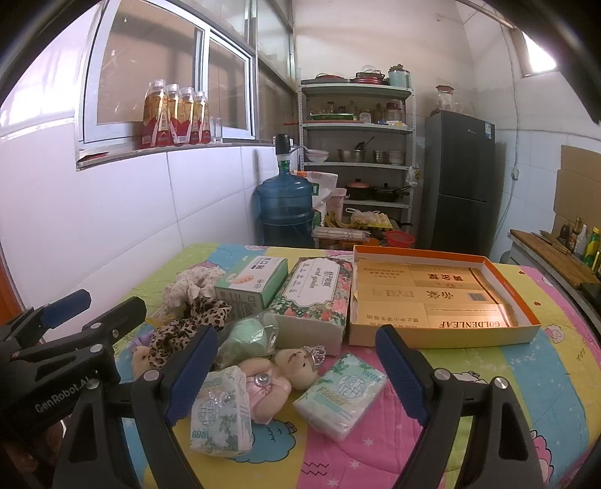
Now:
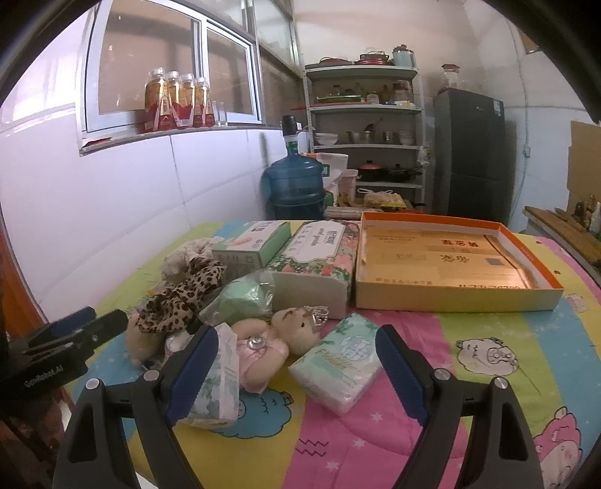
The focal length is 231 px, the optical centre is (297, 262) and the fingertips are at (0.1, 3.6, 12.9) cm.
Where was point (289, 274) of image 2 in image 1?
[291, 317]
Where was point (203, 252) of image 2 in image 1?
[204, 286]
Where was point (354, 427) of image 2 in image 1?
[350, 451]
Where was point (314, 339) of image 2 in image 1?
[314, 376]
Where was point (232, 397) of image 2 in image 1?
[247, 431]
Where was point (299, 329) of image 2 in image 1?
[300, 369]
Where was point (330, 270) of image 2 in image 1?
[328, 315]
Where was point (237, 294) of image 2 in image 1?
[244, 337]
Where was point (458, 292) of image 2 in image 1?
[441, 331]
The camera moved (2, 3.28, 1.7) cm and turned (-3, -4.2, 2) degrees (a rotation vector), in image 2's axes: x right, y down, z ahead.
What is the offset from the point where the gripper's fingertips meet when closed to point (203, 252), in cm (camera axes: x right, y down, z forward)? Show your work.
Same point in image 1: (204, 286)
Lens distortion: too large to triangulate
Estimated depth: about 27.8 cm
Right of the camera: about -12.1 cm
Down from the camera: about -1.2 cm
Offset = (right, down, depth) - fingertips = (-12.1, -1.2, 27.8) - (0.1, 3.6, 12.9) = (-12.2, -4.8, 14.9) cm
Is that point where the fingertips would close? no
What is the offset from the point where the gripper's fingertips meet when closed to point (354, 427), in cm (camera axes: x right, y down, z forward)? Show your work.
Same point in image 1: (350, 451)
Lens distortion: too large to triangulate
Estimated depth: about 12.9 cm
Right of the camera: about 4.0 cm
Down from the camera: about 11.7 cm
Offset = (right, down, depth) - fingertips = (4.0, 11.7, 12.9) - (0.1, 3.6, 12.9) = (3.9, 8.1, 0.0) cm
Is that point where the fingertips would close? no
